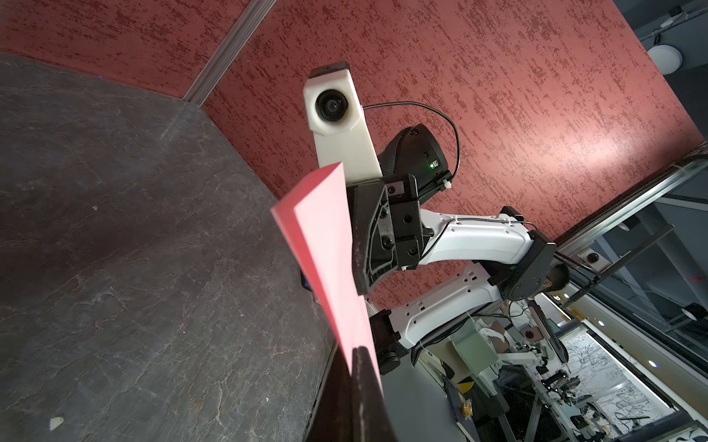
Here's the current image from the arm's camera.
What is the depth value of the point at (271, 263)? 22.1 inches.
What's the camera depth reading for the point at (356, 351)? 3.6 inches.
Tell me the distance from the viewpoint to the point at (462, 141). 27.1 inches.
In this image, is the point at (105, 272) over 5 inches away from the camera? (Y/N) Y.
